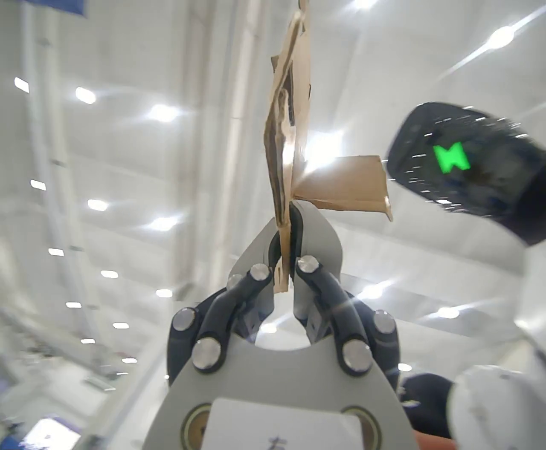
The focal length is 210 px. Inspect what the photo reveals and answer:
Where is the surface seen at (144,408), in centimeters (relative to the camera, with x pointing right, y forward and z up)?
(-310.5, 428.3, -437.4)

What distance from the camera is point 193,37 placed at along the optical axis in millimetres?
2713

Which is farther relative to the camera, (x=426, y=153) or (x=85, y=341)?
(x=85, y=341)

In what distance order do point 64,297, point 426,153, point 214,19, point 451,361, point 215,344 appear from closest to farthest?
point 215,344
point 426,153
point 214,19
point 64,297
point 451,361

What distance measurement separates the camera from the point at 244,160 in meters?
3.65

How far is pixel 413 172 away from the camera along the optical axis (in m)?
0.35

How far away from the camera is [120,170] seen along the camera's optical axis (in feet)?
11.74

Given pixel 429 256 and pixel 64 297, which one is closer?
pixel 429 256

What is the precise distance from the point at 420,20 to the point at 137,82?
4.05 meters

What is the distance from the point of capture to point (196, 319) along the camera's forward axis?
72 mm

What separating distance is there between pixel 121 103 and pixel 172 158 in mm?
1151

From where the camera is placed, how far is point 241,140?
130.13 inches

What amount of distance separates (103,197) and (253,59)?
373.7 cm

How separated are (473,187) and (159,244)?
4.92m

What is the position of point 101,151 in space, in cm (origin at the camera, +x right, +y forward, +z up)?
(-318.5, 343.4, 119.3)

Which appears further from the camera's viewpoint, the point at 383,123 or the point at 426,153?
the point at 383,123

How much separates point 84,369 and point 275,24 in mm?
8148

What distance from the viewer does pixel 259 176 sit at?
3.75 metres

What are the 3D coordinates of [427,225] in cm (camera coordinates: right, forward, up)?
(253.1, 347.0, -12.9)

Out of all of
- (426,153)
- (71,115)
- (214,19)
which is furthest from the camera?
(71,115)

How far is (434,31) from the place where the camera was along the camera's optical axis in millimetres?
2457

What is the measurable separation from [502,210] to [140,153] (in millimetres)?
4324

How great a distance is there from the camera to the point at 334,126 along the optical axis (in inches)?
122.89
